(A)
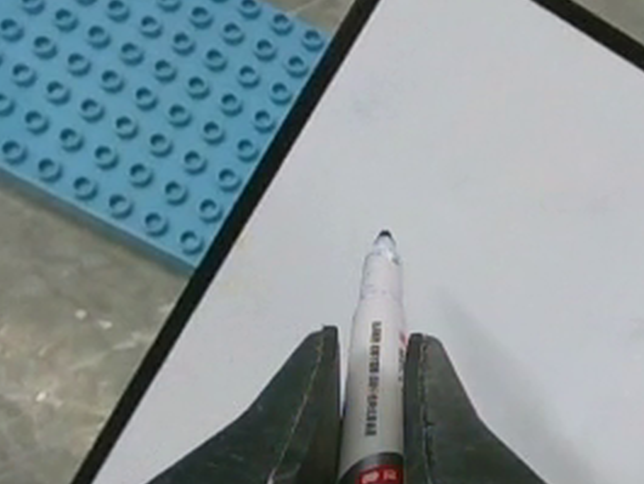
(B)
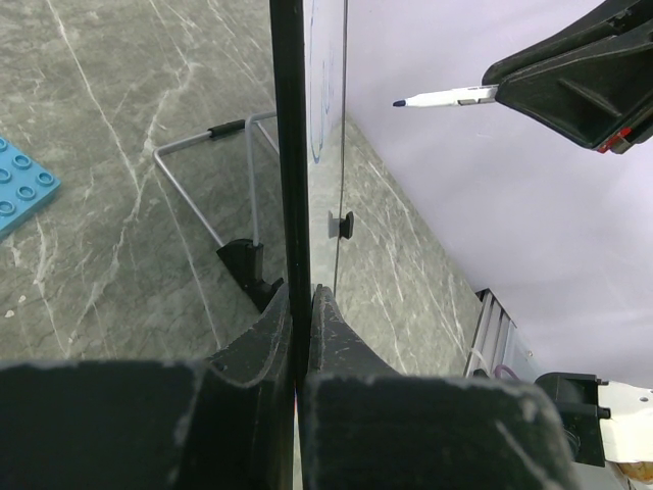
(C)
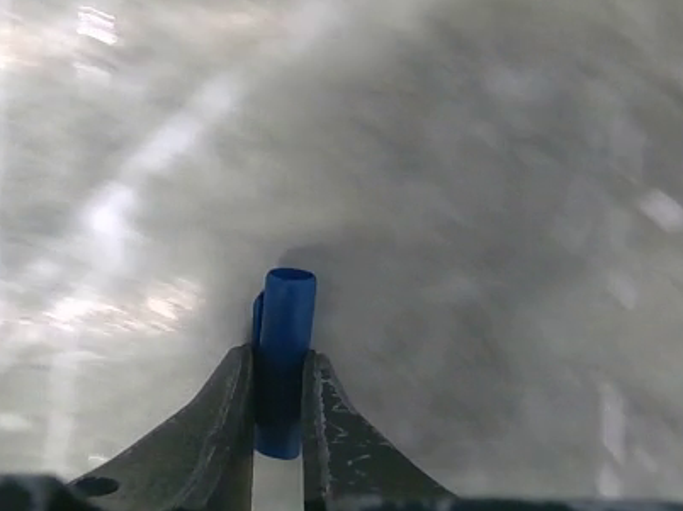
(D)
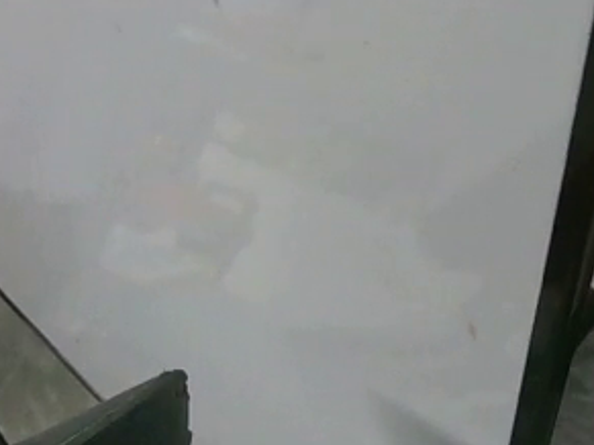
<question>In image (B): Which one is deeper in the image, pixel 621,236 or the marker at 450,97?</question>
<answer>Pixel 621,236.</answer>
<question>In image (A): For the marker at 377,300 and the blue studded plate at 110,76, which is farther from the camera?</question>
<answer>The blue studded plate.</answer>
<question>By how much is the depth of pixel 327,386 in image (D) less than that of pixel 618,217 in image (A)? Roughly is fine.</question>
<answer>7 cm.</answer>
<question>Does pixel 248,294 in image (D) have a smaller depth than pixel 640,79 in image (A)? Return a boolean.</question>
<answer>True</answer>
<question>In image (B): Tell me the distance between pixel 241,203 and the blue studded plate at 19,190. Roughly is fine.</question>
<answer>19 cm.</answer>
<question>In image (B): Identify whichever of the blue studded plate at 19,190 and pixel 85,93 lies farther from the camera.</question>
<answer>Pixel 85,93.</answer>
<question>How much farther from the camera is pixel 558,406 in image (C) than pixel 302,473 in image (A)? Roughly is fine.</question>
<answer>6 cm.</answer>
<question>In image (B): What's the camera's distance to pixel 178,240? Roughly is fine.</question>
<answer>33 cm.</answer>
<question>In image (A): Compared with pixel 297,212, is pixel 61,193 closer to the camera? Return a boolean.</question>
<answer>False</answer>
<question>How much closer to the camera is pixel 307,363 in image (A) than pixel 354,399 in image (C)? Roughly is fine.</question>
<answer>3 cm.</answer>
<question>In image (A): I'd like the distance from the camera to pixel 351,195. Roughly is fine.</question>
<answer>26 cm.</answer>
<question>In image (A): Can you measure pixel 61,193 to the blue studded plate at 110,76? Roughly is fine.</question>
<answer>6 cm.</answer>
